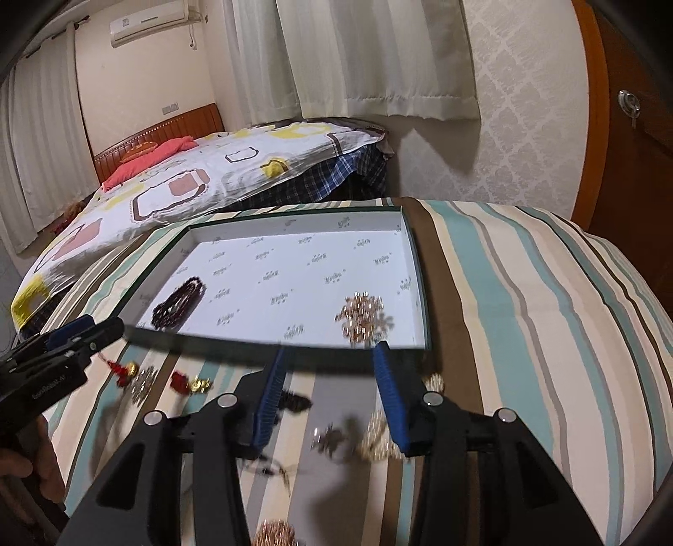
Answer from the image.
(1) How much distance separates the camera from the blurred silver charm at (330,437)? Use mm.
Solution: 150
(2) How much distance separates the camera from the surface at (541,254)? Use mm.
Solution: 251
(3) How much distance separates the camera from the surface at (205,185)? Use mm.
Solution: 659
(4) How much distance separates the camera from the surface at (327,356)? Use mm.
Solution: 172
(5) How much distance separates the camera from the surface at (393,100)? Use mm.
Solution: 697
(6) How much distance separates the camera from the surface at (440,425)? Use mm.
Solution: 64
